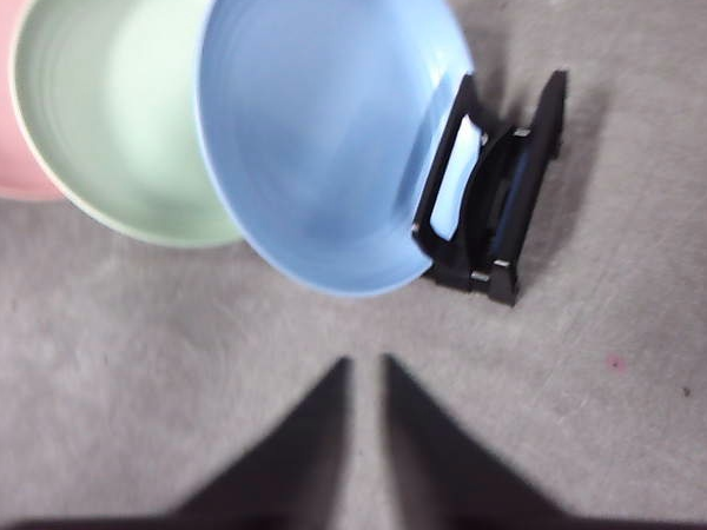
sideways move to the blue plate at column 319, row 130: 1.0in to the left.
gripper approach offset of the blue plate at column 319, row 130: 8.1in.
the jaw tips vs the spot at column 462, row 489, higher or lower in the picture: Higher.
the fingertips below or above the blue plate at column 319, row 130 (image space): Below.
